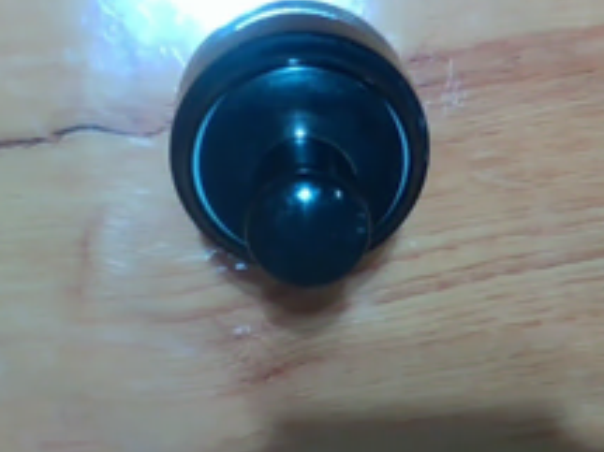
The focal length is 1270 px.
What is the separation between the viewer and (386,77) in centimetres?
30.6

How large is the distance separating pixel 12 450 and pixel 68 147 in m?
0.104

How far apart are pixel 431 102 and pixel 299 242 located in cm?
16.3

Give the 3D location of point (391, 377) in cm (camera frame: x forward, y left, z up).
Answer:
(43.1, -3.0, -5.1)

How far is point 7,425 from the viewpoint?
0.428 metres

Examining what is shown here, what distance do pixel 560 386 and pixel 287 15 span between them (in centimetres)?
18.4

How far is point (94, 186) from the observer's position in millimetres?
425

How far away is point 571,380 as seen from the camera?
17.05 inches

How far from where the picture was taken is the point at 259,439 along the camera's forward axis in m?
0.431

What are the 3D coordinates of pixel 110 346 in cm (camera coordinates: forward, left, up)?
(42.8, 6.5, -4.1)

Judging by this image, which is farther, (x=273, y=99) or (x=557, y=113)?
(x=557, y=113)

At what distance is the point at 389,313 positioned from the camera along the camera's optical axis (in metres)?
0.430

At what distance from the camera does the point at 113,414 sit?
1.406ft

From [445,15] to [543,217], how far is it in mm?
75

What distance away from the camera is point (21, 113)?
42.3cm

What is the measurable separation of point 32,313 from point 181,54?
0.330 feet

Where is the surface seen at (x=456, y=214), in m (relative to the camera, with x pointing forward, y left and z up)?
(0.429, -0.052, 0.004)

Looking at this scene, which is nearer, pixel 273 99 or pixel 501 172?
pixel 273 99

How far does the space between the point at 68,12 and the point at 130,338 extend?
0.366ft

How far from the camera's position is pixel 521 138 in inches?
16.87
